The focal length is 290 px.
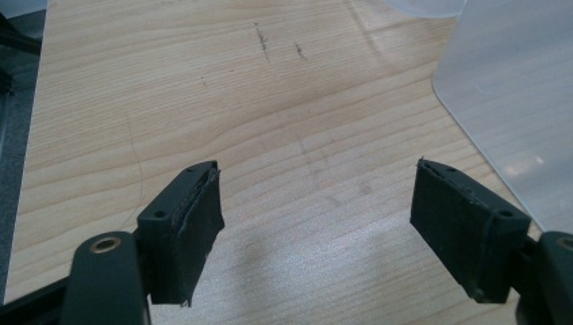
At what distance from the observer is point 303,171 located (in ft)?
0.511

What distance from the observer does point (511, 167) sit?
148mm

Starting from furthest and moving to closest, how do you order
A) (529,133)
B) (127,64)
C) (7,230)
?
(7,230), (127,64), (529,133)

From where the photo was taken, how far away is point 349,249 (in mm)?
135

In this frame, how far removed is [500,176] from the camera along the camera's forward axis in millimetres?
147

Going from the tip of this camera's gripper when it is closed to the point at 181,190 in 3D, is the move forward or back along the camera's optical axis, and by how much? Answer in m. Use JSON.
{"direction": "back", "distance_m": 0.033}

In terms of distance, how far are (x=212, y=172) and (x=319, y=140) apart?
83 mm

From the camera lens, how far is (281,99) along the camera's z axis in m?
0.181

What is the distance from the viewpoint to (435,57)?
0.190m

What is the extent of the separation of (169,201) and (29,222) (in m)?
0.130

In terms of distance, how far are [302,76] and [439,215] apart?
0.421ft

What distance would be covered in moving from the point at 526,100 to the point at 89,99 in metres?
0.262

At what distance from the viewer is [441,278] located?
0.413 feet

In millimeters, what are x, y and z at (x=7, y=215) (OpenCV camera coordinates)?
(-871, 166, 909)

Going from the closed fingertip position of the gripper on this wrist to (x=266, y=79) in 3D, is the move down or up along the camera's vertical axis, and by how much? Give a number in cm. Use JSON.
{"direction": "up", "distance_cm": 6.1}

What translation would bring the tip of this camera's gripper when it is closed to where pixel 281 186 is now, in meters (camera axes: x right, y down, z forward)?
(-0.012, 0.005, 0.039)

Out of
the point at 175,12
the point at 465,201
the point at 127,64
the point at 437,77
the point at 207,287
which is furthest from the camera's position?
the point at 175,12

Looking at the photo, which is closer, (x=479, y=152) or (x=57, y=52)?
(x=479, y=152)

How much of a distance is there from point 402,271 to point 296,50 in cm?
15.0

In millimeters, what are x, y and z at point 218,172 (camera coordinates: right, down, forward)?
(-23, 3, 101)

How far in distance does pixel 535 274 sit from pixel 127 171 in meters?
0.175

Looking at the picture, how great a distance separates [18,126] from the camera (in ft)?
3.562

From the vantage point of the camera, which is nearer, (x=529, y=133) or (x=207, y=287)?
(x=207, y=287)

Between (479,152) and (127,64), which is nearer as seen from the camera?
(479,152)

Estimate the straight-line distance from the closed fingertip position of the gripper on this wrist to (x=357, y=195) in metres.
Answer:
0.044

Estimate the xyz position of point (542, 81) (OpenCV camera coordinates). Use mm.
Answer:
(136, -43, 154)

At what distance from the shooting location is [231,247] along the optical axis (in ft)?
0.456
